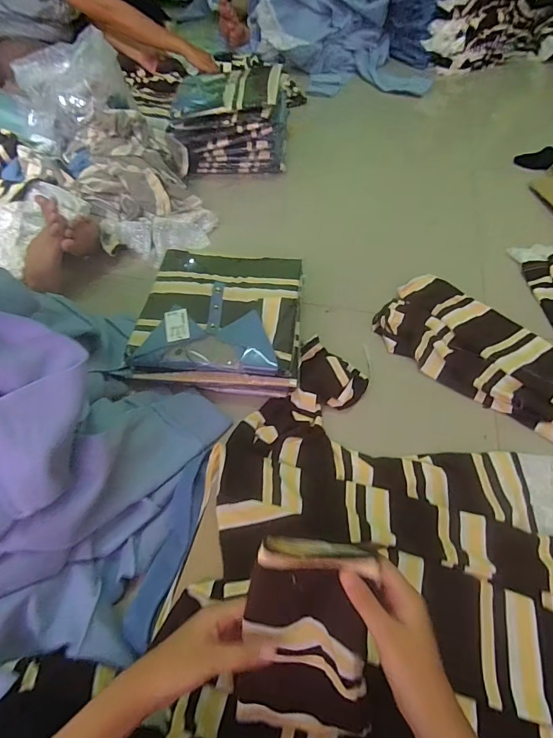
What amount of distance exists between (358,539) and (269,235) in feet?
2.15

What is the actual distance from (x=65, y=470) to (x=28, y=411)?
0.08 m

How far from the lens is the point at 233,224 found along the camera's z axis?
3.088ft

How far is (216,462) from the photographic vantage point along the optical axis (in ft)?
1.82

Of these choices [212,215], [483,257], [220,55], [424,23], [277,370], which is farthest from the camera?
[220,55]

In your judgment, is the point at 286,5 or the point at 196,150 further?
the point at 286,5

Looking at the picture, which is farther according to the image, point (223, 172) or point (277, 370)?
point (223, 172)

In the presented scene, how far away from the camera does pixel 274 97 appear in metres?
0.97

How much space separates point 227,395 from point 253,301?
0.17 metres

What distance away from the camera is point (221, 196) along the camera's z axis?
1023 mm

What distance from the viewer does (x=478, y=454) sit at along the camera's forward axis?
1.941 ft

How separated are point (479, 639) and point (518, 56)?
1.85 meters

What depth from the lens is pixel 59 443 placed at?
0.42 m

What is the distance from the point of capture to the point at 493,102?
1539mm

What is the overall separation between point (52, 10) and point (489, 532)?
1.82 metres

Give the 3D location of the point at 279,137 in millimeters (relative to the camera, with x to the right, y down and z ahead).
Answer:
(6, -578, 1008)

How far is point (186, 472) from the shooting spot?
56.1 cm

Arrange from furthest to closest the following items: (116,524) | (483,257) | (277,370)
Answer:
(483,257) > (277,370) > (116,524)

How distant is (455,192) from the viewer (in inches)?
40.93

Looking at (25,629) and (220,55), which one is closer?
(25,629)

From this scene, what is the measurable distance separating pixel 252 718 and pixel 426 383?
0.50 meters

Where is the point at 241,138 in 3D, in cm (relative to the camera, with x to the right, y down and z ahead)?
(-9.0, -57.8, 101.0)

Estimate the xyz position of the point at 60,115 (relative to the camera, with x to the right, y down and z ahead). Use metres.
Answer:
(-0.585, -0.686, 1.077)
